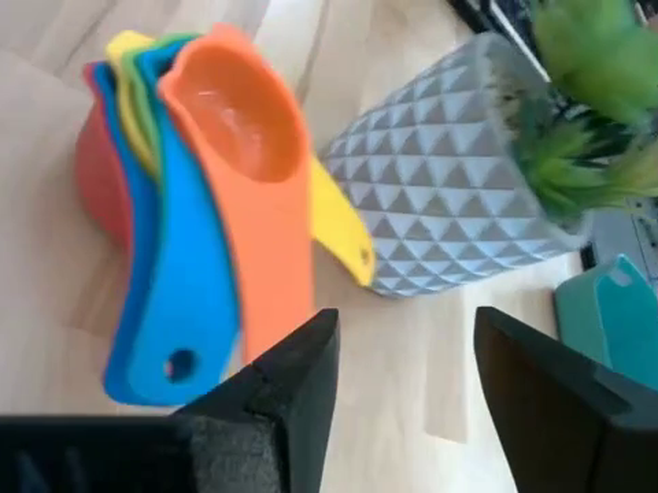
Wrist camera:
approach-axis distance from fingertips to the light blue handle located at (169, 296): 1.7 centimetres
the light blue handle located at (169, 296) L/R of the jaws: Left
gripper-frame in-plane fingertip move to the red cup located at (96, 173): Left: 10.9 centimetres; up: 2.4 centimetres
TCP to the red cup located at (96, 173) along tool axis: 6.7 centimetres
